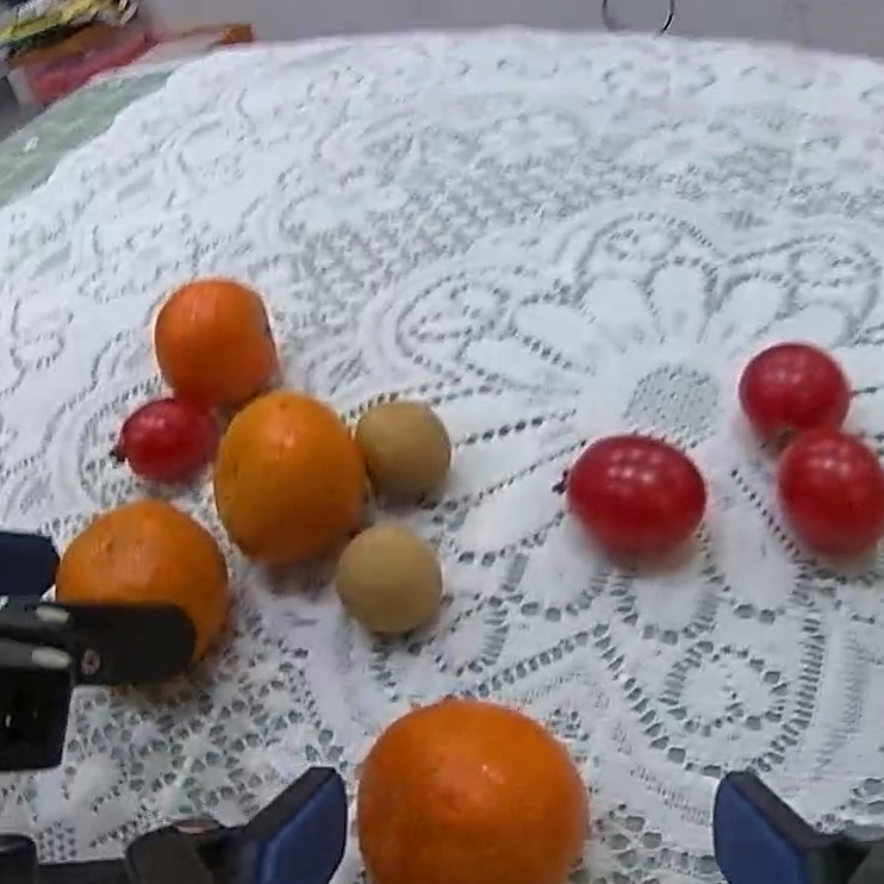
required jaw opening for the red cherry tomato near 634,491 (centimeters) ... 3
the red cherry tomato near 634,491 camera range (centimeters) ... 21
